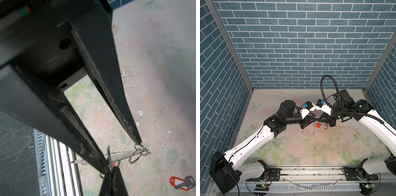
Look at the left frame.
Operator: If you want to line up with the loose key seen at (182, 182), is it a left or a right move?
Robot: It's right for the loose key seen at (182, 182).
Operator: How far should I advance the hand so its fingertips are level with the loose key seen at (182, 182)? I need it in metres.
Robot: Approximately 0.125 metres.
